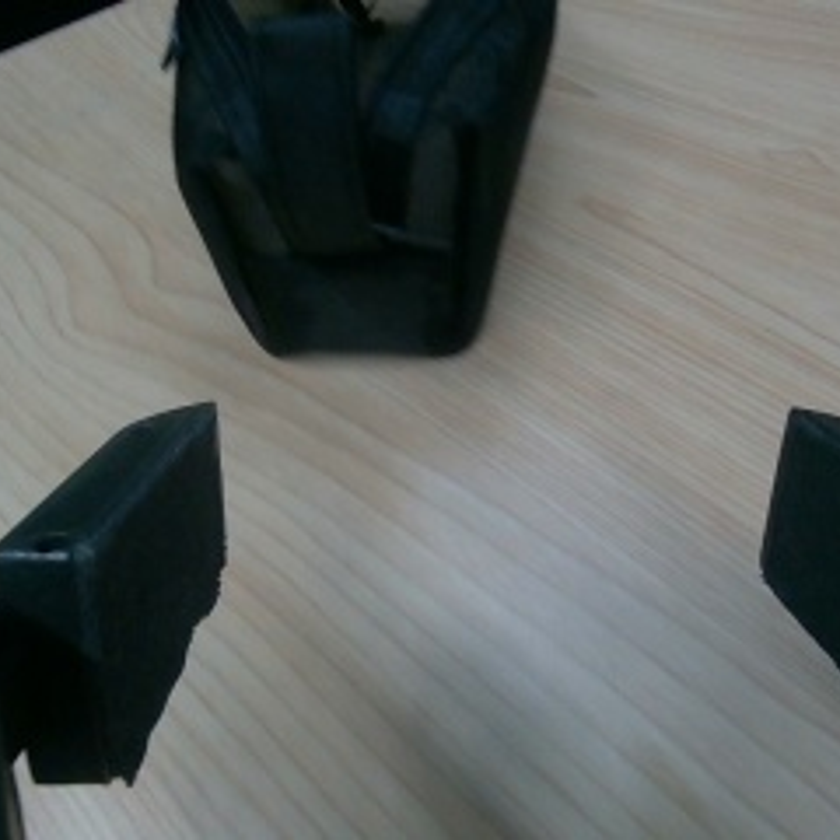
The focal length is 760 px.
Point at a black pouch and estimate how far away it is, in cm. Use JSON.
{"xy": [351, 120], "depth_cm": 14.0}
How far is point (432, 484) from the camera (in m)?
0.168
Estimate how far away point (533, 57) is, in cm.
16.3
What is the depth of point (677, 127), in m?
0.251
